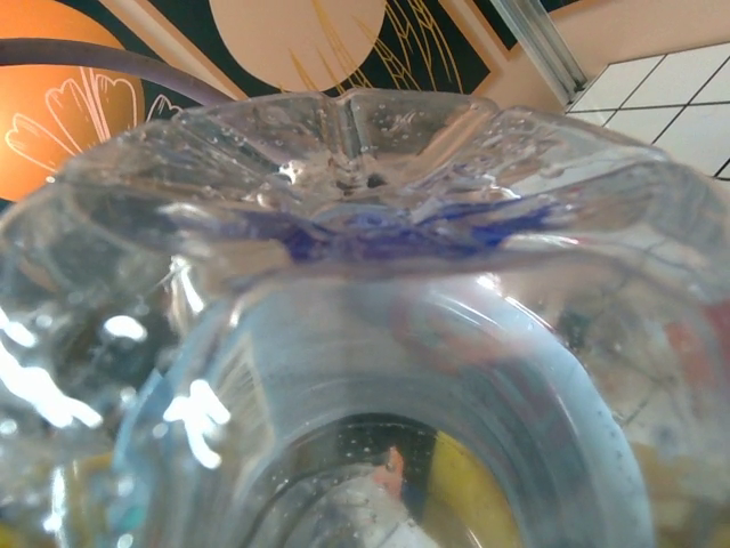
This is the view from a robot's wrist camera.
Find the distance between the surface at (428, 26) and the surface at (264, 53).
A: 16 centimeters
B: 26 centimeters
C: 10 centimeters
D: 6 centimeters
=> B
I'd like to know which is nearer the camera: the surface at (56, 27) or the surface at (395, 24).
A: the surface at (56, 27)
B: the surface at (395, 24)
=> A
How far is the surface at (21, 155) from me, looking through this camera?
A: 59 centimeters
B: 104 centimeters
C: 33 centimeters
D: 19 centimeters
=> A
